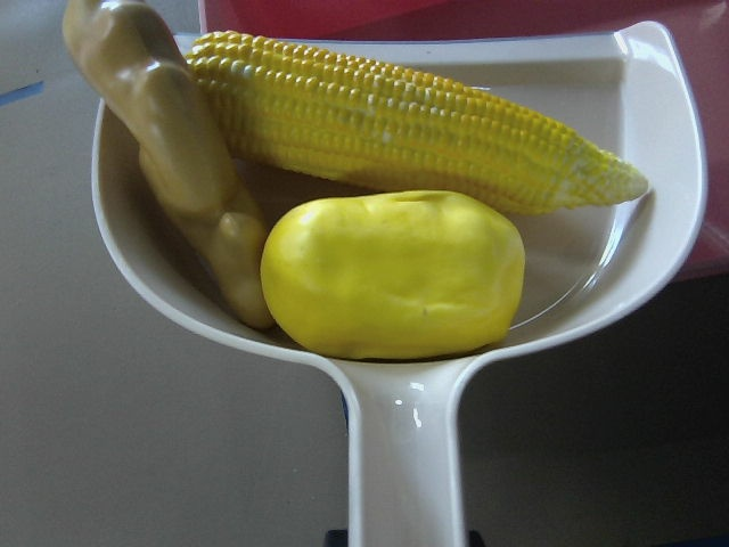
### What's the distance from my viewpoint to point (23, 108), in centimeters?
42.4cm

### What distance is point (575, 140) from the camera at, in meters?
0.176m

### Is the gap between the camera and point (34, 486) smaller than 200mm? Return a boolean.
false

